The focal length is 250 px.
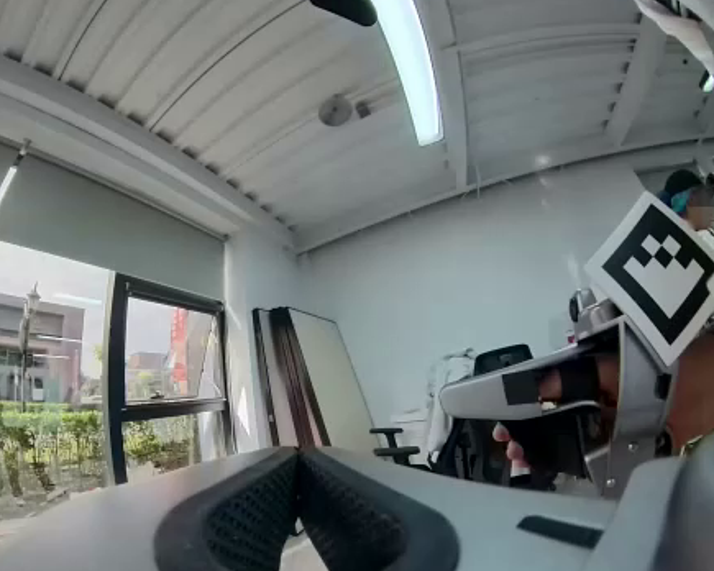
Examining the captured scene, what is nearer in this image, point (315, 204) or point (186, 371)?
point (186, 371)

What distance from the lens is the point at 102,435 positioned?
2.368 feet

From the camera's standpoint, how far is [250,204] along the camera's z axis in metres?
2.06

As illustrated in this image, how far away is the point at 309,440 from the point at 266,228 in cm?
188.2

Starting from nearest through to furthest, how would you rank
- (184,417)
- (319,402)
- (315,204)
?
1. (184,417)
2. (319,402)
3. (315,204)

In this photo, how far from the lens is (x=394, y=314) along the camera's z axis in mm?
2575

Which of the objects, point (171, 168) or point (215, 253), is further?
point (215, 253)

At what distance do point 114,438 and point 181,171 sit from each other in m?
1.78

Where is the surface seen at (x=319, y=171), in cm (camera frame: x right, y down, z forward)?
(-29.4, -99.2, 208.1)

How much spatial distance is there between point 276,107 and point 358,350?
2250 millimetres

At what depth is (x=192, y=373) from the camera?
4.679ft

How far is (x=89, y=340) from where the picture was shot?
832 millimetres

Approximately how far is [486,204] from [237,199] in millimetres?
2400

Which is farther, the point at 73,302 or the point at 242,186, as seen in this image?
the point at 242,186

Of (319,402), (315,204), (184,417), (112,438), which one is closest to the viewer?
(112,438)

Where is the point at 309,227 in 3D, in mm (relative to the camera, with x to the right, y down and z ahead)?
(-515, -661, 2744)

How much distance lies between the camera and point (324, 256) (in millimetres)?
3008

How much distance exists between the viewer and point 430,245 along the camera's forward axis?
265.7 centimetres

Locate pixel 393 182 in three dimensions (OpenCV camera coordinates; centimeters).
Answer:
(35.8, -97.2, 236.7)

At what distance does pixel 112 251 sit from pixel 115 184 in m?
0.50

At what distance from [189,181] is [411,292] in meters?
2.21

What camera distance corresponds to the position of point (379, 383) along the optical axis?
7.911ft

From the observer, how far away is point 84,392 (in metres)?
0.72
